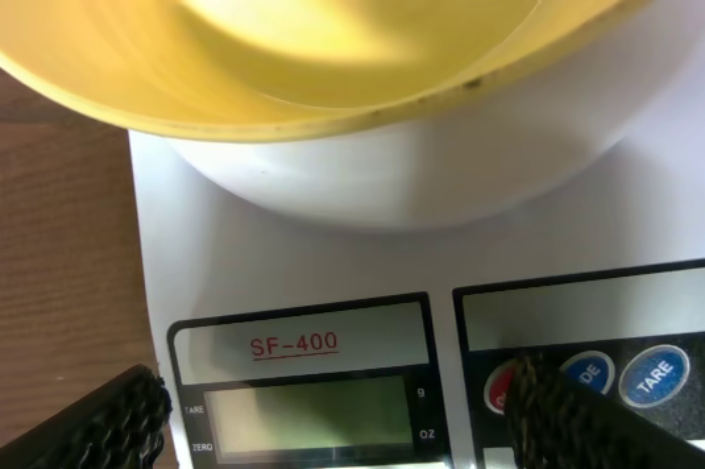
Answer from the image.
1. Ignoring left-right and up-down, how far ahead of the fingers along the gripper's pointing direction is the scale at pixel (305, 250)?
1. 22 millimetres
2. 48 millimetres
1.
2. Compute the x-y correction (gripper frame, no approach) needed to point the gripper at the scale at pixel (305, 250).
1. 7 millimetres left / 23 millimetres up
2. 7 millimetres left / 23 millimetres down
1.
